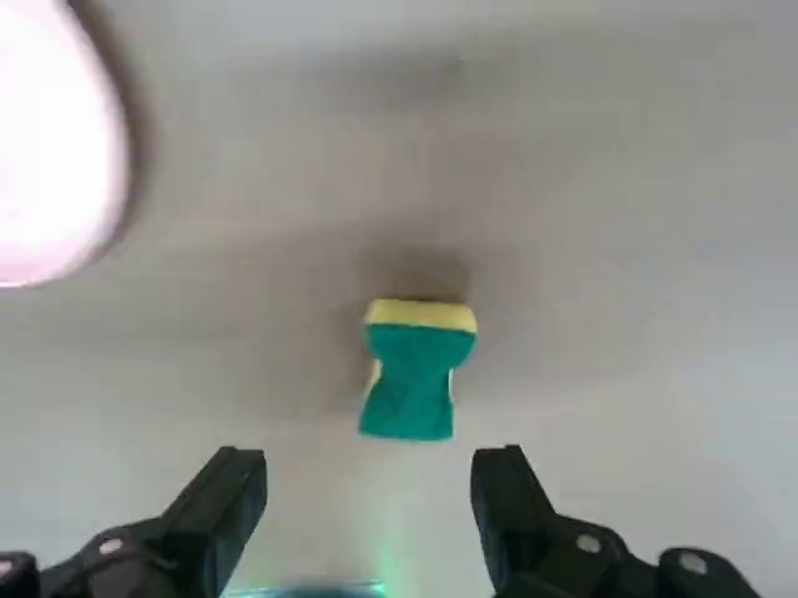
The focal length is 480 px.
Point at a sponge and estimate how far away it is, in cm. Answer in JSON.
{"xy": [417, 369], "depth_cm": 29.3}
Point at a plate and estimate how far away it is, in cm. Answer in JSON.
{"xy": [50, 150], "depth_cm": 25.2}
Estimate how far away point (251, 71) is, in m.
0.24
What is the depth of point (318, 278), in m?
0.31
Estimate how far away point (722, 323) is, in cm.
33.0
